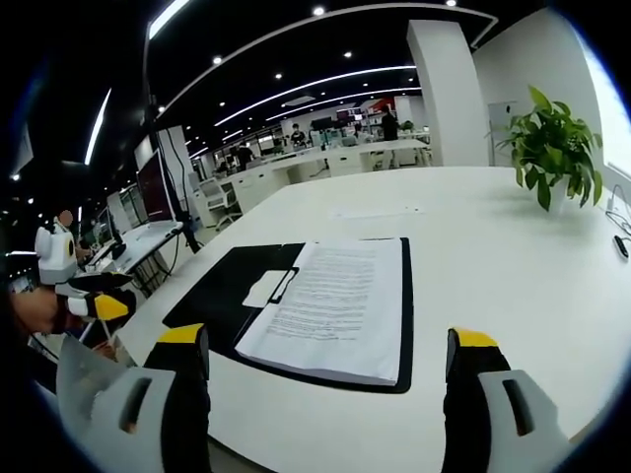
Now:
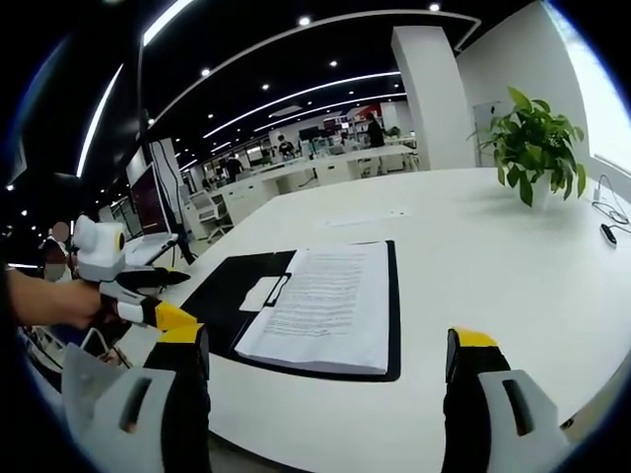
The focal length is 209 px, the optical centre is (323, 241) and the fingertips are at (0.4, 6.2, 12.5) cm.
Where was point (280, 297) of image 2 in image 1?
[286, 293]
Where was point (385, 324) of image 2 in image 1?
[396, 330]
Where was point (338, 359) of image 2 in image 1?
[345, 366]
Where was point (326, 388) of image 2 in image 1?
[331, 397]
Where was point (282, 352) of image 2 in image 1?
[285, 355]
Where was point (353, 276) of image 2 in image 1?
[364, 274]
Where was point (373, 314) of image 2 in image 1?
[384, 319]
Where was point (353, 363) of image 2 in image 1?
[361, 373]
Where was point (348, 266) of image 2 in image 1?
[359, 263]
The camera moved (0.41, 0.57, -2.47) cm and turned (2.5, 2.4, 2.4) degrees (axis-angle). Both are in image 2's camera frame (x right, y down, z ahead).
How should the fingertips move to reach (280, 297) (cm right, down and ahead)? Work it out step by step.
Match in image 1: (286, 293)
Lens distortion: small
With the camera's turn undone = (286, 293) rotated by (-2.5, -2.4, -2.4) degrees = (279, 305)
Disparity in y = 305 − 297 = 8 px, too small to triangulate
Depth ≈ 35.7 cm
Right of the camera ≈ -7.7 cm
Down from the camera ≈ 9.9 cm
From the fingertips = (right, down, depth) − fingertips = (-7.7, 9.9, 35.7) − (0.4, 6.2, 12.5) = (-8.1, 3.7, 23.2) cm
Would the fingertips close on that exact spot? no
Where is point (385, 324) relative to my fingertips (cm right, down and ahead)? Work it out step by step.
Match in image 1: (396, 330)
Lens distortion: too large to triangulate
Depth ≈ 24.7 cm
Right of the camera ≈ 8.0 cm
Down from the camera ≈ 10.8 cm
From the fingertips = (right, down, depth) − fingertips = (8.0, 10.8, 24.7) − (0.4, 6.2, 12.5) = (7.6, 4.6, 12.2) cm
Would the fingertips close on that exact spot? no
